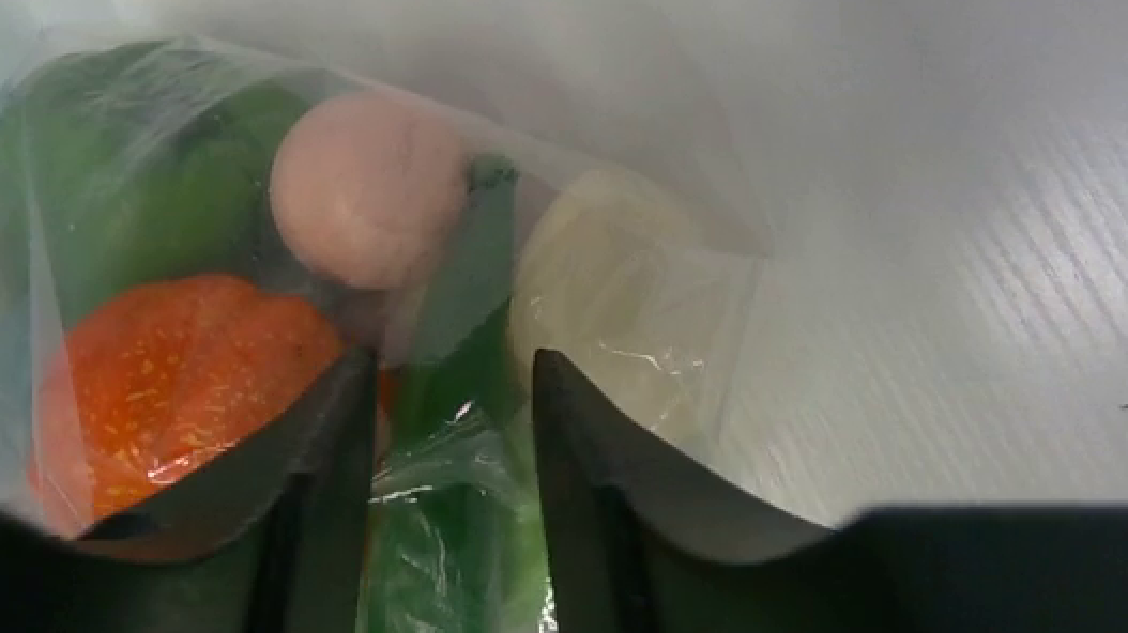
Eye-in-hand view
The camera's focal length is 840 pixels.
Input: Tell me how wide the pinkish ball is.
a) 41 millimeters b) 73 millimeters
Output: a
Input: Estimate the camera's range to the pinkish ball.
a) 175 millimeters b) 115 millimeters c) 409 millimeters d) 268 millimeters
Output: a
Input: What's the depth of the green pepper at column 433, row 623 in this frame?
a) 265 millimeters b) 164 millimeters
Output: b
